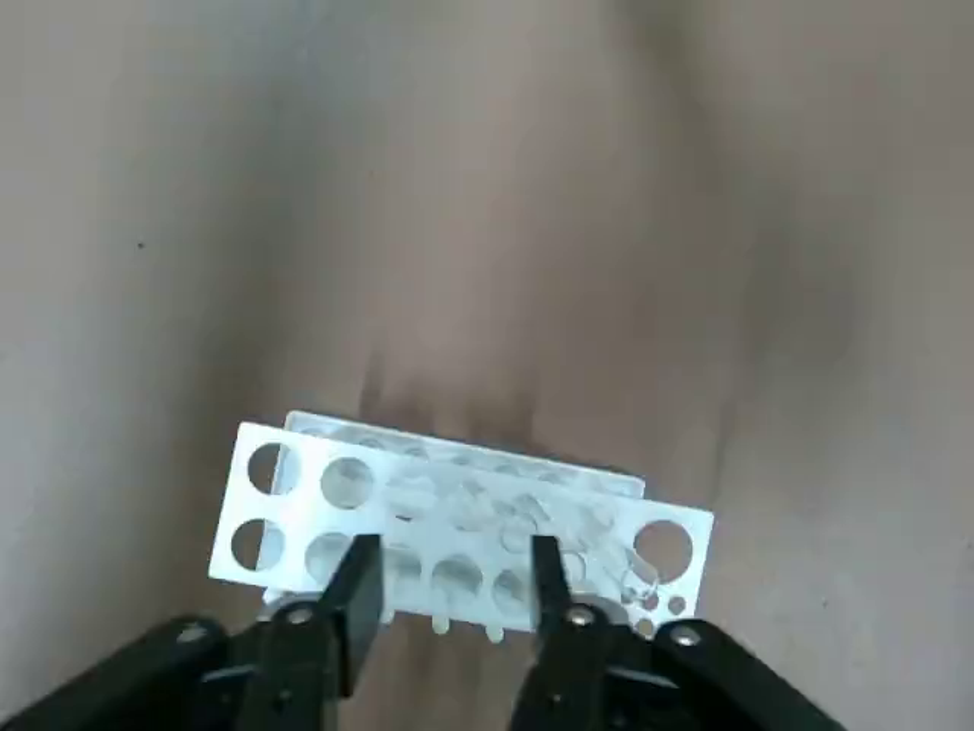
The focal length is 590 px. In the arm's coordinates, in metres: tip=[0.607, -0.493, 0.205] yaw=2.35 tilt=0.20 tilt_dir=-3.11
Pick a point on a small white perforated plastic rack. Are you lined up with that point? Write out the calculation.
Small white perforated plastic rack: at (457, 520)
Going straight down, the gripper lands at: (442, 490)
Error right in the image: about 0.006 m
Error up in the image: about -0.013 m
Image right, in the arm's axes = (cos(yaw), sin(yaw)) = (cos(2.35), sin(2.35)) = (-0.703, 0.711)
Image up, in the arm's axes = (-sin(yaw), cos(yaw)) = (-0.711, -0.703)
Move = error right * image right + error up * image up = 0.006 * (-0.703, 0.711) + (-0.013) * (-0.711, -0.703) = (0.005, 0.013) m
New position = tip + move = (0.607, -0.493) + (0.005, 0.013) = (0.612, -0.480) m
Distance to move = sqrt(0.005^2 + 0.013^2) = 0.014 m
Lined up (within 0.02 m)? 0.014 < 0.02, so yes
